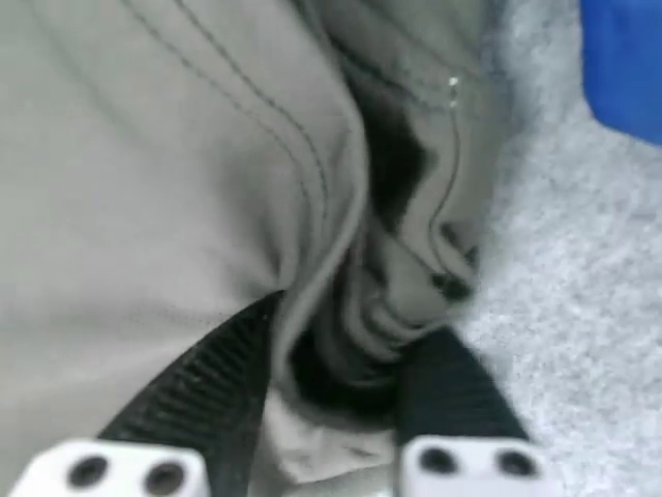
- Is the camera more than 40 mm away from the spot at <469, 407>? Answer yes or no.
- yes
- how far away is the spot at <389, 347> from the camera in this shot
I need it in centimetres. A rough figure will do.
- ~11 cm
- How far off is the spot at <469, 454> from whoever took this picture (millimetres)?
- ~76 mm
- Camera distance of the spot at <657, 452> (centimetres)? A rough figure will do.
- ~13 cm
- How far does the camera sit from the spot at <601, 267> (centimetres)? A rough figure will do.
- ~10 cm
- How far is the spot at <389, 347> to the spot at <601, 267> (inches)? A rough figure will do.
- ~2 in
